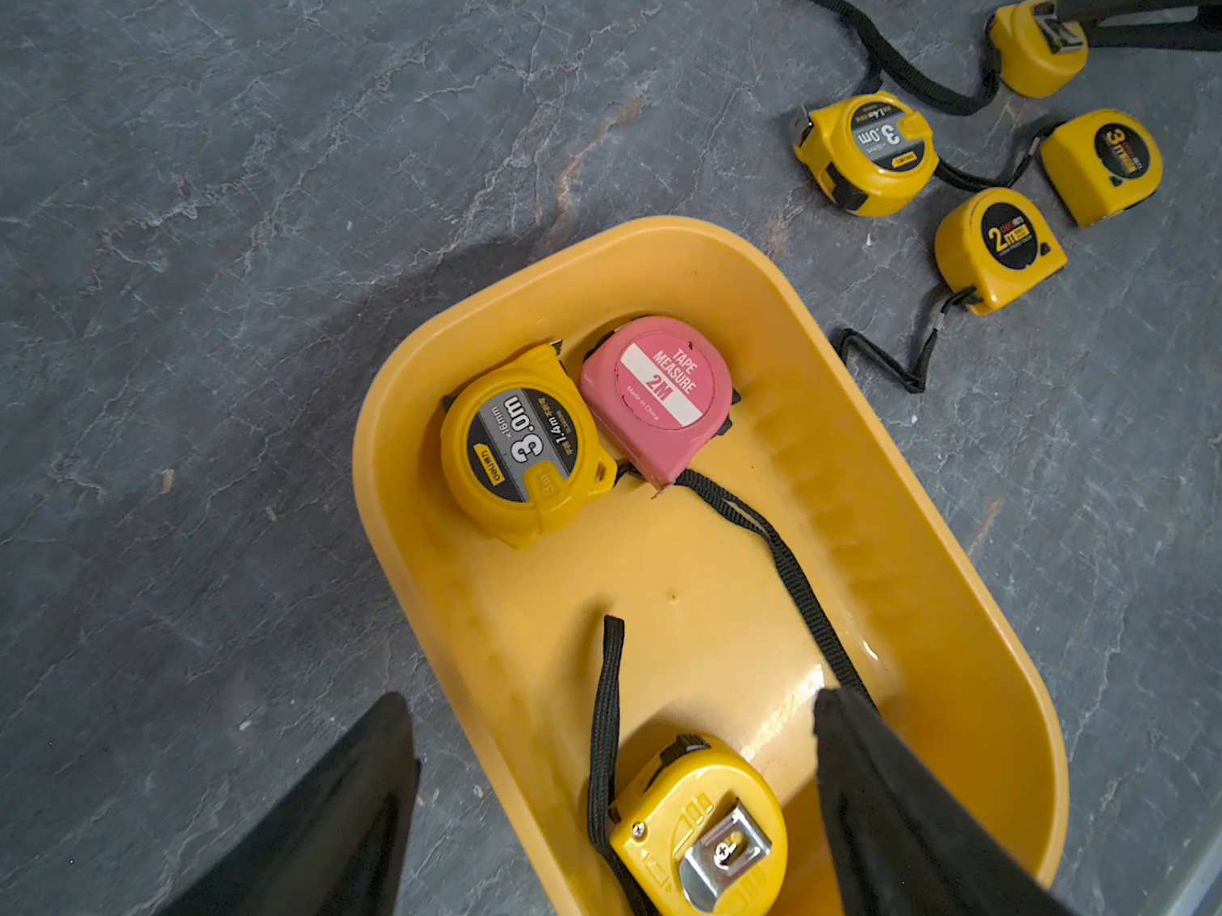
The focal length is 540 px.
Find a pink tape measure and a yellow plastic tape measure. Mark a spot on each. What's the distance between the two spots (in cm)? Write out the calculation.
Pink tape measure: pixel (657, 389), depth ~ 22.4 cm
Yellow plastic tape measure: pixel (523, 457), depth ~ 19.8 cm
Offset across the image ~ 5.7 cm
Depth offset = 22.4 - 19.8 = 2.6 cm
Total distance = sqrt(offset across the image**2 + depth offset**2) = sqrt(5.7**2 + 2.6**2) = 6.3 cm
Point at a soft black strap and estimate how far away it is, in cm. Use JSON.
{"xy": [942, 97], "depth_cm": 32.5}
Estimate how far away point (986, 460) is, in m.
0.279
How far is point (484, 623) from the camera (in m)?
0.210
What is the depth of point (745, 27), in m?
0.316
